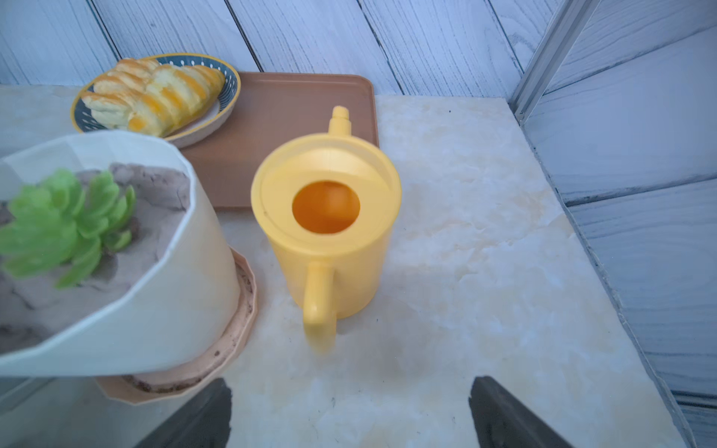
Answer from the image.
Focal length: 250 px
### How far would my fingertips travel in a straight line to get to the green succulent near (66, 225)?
15.6 centimetres

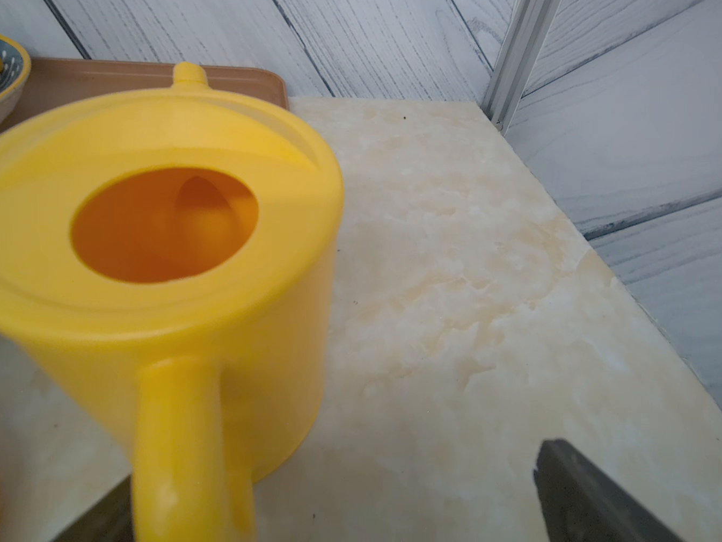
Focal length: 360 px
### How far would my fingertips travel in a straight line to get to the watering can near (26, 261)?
8.6 centimetres

